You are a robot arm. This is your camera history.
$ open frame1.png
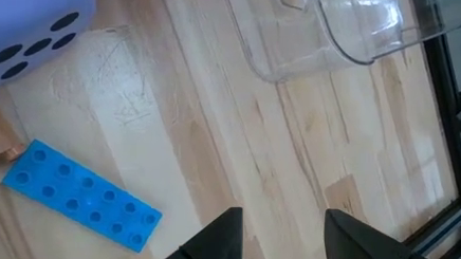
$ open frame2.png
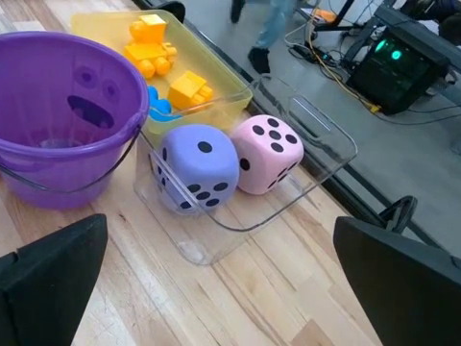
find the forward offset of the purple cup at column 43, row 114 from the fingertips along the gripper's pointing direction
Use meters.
0.269

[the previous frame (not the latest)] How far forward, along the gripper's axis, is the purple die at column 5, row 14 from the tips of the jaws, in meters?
0.066

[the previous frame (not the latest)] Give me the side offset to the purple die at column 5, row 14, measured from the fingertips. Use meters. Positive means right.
-0.119

